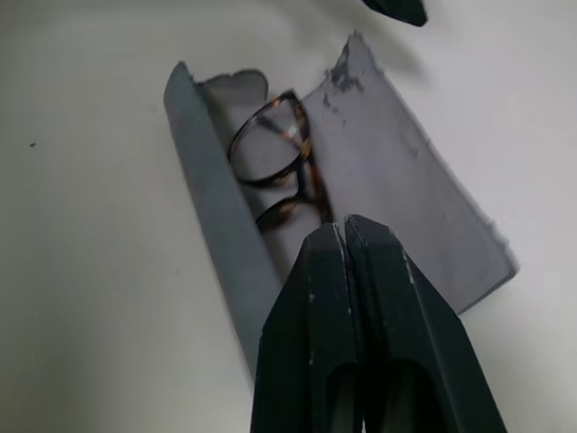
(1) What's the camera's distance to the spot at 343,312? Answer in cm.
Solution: 6.3 cm
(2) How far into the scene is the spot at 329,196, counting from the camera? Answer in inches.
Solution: 8.4 in
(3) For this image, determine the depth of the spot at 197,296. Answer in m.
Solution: 0.174 m
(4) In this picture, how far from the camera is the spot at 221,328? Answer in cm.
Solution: 16.7 cm
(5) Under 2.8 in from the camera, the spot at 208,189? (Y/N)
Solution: N
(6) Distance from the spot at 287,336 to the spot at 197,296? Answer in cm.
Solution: 11.8 cm
